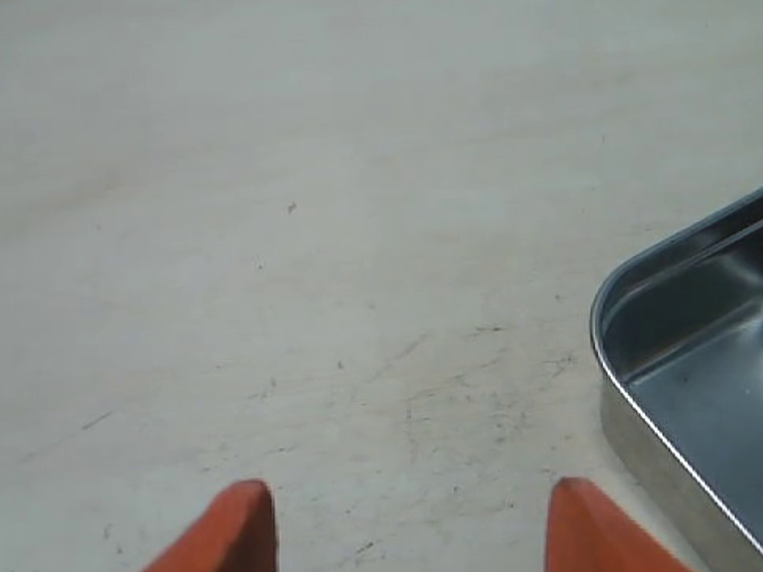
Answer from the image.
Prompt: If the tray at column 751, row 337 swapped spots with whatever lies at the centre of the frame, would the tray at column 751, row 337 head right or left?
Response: left

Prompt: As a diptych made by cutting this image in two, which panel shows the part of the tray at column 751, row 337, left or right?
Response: right

